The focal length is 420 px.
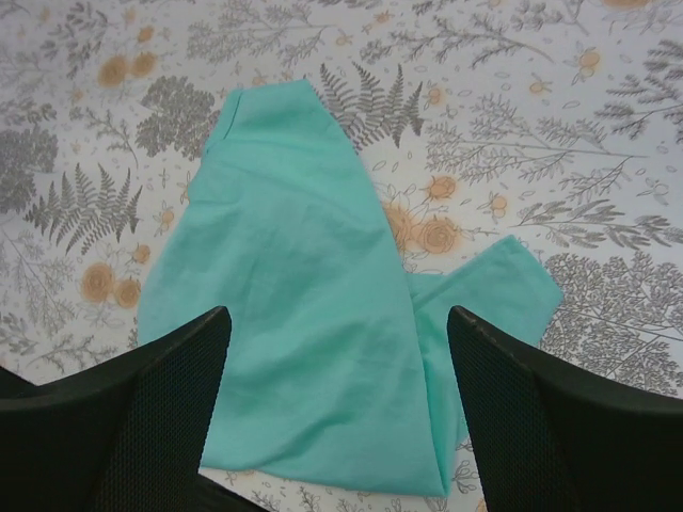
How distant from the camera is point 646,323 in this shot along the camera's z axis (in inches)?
10.78

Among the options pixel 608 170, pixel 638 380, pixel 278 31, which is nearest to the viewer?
pixel 638 380

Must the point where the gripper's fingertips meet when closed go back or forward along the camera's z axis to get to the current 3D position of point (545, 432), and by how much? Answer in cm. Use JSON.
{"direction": "back", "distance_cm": 7.2}

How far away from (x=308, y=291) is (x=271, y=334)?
0.042 m

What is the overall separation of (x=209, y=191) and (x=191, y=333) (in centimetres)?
22.7

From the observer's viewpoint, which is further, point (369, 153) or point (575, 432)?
point (369, 153)

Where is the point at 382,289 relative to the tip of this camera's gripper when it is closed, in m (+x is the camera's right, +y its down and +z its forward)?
(0.033, 0.003, 0.174)

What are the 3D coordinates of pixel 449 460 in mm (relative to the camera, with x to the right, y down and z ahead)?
(73, 135, 281)

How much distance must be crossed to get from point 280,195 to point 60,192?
290 millimetres

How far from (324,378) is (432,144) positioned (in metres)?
0.203

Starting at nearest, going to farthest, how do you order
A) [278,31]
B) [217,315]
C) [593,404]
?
[593,404]
[217,315]
[278,31]

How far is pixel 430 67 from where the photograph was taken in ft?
1.157

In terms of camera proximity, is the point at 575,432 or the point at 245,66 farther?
the point at 245,66

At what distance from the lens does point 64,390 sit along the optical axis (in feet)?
0.243

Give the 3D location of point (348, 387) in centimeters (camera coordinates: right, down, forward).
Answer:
(0.5, 9.2, 30.5)

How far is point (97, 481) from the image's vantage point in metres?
0.069

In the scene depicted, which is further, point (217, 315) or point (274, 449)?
point (274, 449)

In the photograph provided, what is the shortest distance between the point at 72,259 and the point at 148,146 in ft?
0.460

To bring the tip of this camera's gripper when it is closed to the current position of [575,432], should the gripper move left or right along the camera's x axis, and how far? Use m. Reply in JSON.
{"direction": "right", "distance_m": 0.039}

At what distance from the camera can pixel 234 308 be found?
1.017 ft

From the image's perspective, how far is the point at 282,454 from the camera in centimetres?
31.1

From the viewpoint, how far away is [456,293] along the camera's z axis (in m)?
0.310

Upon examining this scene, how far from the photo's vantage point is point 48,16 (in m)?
0.511

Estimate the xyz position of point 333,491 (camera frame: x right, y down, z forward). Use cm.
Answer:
(-0.6, 17.2, 31.0)

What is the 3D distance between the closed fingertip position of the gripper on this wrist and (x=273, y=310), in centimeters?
17.2

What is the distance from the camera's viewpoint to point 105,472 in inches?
2.79

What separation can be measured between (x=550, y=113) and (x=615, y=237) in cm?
10.5
